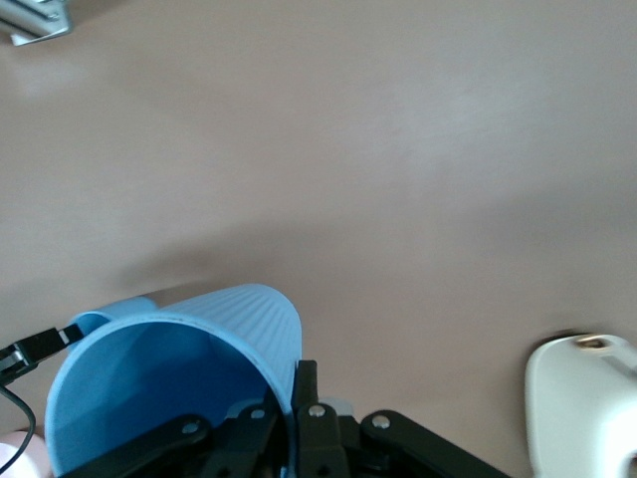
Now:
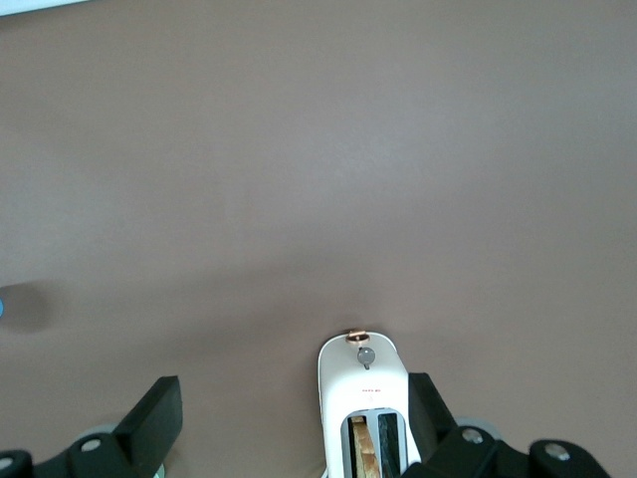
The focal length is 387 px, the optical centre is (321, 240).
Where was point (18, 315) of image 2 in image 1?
hidden
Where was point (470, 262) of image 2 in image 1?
out of view
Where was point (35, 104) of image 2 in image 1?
[180, 79]
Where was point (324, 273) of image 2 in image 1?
[536, 263]
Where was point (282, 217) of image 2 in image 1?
[483, 196]
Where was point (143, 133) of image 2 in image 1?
[309, 104]
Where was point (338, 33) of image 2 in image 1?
out of view
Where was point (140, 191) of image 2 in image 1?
[307, 175]
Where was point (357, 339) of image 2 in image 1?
[595, 344]
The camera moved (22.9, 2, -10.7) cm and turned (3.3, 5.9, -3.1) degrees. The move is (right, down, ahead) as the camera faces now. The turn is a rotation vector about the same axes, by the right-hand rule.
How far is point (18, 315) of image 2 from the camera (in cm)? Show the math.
Match in image 1: hidden, so can't triangulate
Depth by eye: about 65.8 cm
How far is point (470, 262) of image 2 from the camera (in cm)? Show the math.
Match in image 1: out of view, so can't triangulate
Depth by eye: about 65.2 cm
